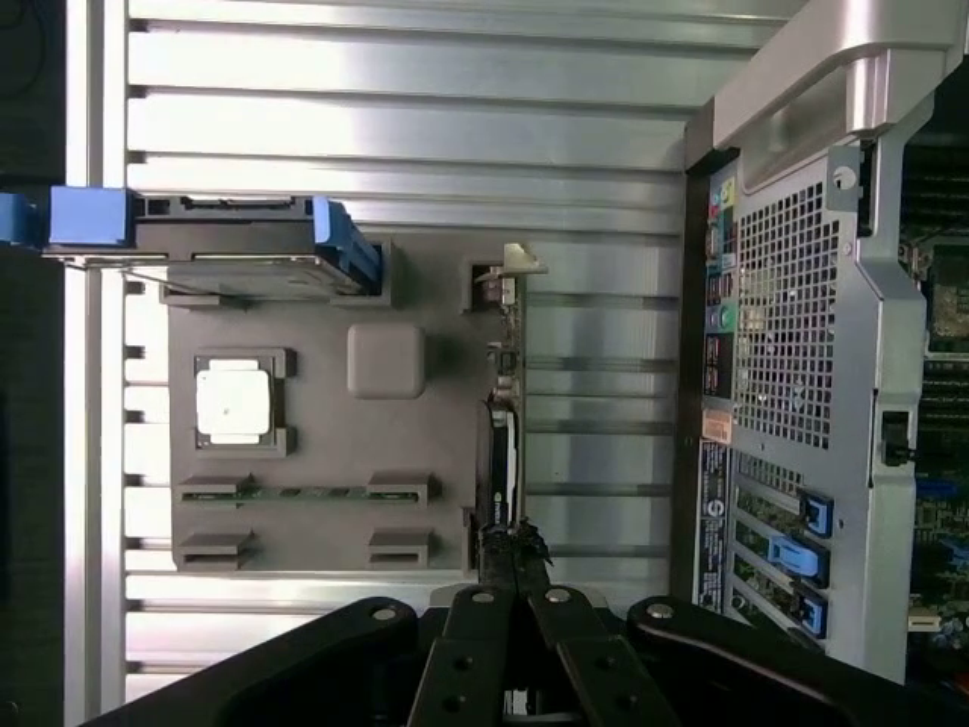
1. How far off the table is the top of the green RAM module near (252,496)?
It reaches 4 cm.
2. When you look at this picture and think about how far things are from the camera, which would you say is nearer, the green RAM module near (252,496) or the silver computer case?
Looks like the silver computer case.
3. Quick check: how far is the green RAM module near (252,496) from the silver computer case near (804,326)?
It comes to 30 cm.
